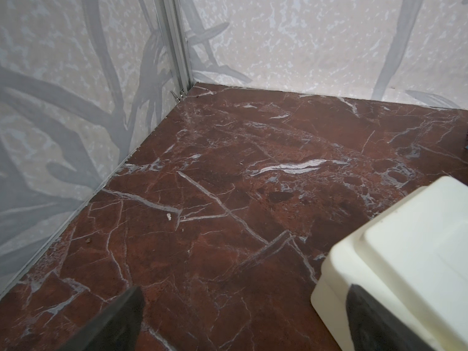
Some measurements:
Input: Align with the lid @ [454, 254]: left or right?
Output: Right
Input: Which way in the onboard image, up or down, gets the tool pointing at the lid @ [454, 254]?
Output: Up
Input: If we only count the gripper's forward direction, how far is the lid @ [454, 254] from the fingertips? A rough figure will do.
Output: 1 cm
